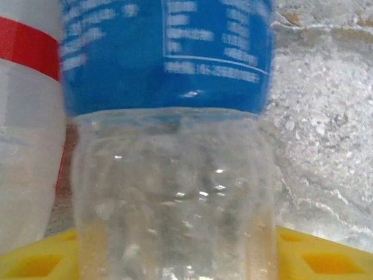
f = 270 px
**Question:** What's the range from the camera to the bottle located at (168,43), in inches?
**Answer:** 2.4 inches

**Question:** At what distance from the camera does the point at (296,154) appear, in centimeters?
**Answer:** 11.7 centimeters

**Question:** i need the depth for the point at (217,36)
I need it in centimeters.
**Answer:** 6.5 centimeters

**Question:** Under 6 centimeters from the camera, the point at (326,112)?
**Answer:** no

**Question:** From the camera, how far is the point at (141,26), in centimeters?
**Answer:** 6.1 centimeters

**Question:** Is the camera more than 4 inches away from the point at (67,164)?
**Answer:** yes

